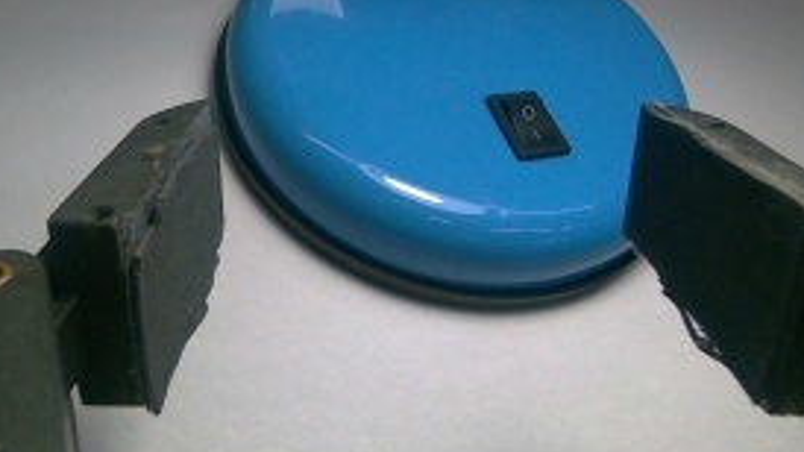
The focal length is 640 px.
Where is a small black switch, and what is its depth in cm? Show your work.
Position in the image: (532, 130)
Endpoints: (511, 95), (546, 156)
Apparent size = √((546 - 511)² + (156 - 95)²) = 70 px
Actual size ≈ 1.9 cm
Depth = focal length × actual size / apparent size = 640 × 1.9 / 70 = 17.4 cm
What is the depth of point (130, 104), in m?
0.18
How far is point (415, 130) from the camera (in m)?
0.16
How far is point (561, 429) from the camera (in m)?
0.14
